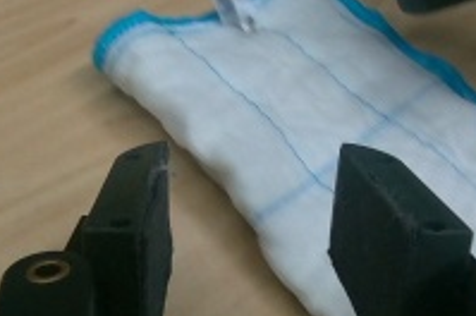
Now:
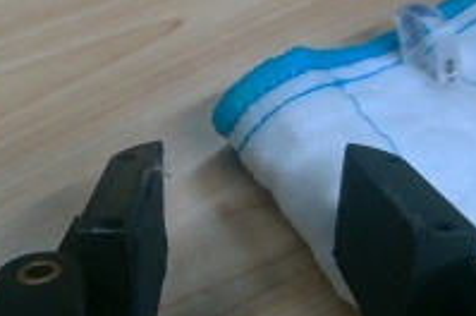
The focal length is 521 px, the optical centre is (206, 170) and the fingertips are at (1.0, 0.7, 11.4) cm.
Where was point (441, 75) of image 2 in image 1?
[244, 26]
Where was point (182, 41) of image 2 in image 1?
[77, 31]
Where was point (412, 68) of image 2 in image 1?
[229, 27]
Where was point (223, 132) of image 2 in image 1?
[101, 72]
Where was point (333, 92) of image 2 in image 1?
[169, 37]
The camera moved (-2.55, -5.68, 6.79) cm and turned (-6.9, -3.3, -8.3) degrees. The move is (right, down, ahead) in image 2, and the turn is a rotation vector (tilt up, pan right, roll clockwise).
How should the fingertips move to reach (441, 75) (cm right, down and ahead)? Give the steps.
Match in image 1: (244, 26)
Lens distortion: small
With the camera's turn undone = (244, 26) rotated by (6.9, 3.3, 8.3) degrees = (303, -36)
Shift in x = 303 - 441 = -138 px
Pixels from centre = 303 - 206 = 97 px
Depth = (focal length * move right - pixels from centre * move ahead) / shift = (521 * (-2.55) - 97 * 6.79) / (-138) = (-1328.55 - 658.63) / (-138) = -1987.18 / (-138) = 14.4 cm
Right of the camera = (x - centre x) * depth / focal length = (441 - 206) * 14.4 / 521 = 6.5 cm
Down from the camera = (y - centre y) * depth / focal length = (75 - 170) * 14.4 / 521 = -2.6 cm
From the fingertips = (right, down, depth) - fingertips = (6.5, -2.6, 14.4) - (1.0, 0.7, 11.4) = (5.5, -3.3, 3.0) cm
Between the fingers? no
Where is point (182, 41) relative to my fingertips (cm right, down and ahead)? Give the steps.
Match in image 1: (77, 31)
Lens distortion: small
With the camera's turn undone = (77, 31) rotated by (6.9, 3.3, 8.3) degrees = (130, -52)
Shift in y = -52 - 41 = -93 px
Pixels from centre = -52 - 170 = -222 px
Depth = (focal length * move down - pixels from centre * move ahead) / shift = (521 * (-5.68) - (-222) * 6.79) / (-93) = (-2959.28 - (-1507.38)) / (-93) = -1451.9 / (-93) = 15.6 cm
Right of the camera = (x - centre x) * depth / focal length = (182 - 206) * 15.6 / 521 = -0.7 cm
Down from the camera = (y - centre y) * depth / focal length = (41 - 170) * 15.6 / 521 = -3.9 cm
From the fingertips = (right, down, depth) - fingertips = (-0.7, -3.9, 15.6) - (1.0, 0.7, 11.4) = (-1.7, -4.6, 4.2) cm
Between the fingers? no
